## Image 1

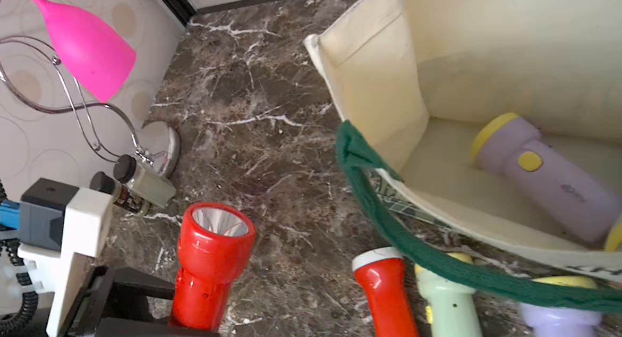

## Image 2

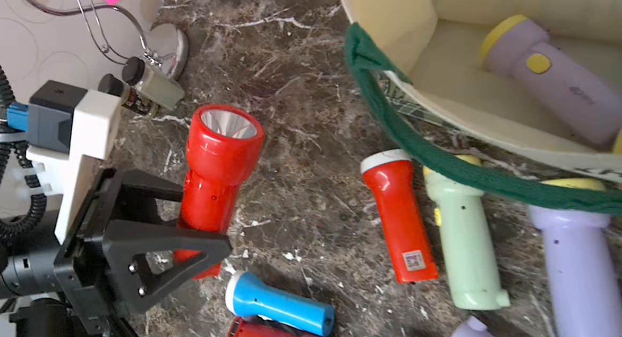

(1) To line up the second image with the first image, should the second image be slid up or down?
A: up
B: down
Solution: B
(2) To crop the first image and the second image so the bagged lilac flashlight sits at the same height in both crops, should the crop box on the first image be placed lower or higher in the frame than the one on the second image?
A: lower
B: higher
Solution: A
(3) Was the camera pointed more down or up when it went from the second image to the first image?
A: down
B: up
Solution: B
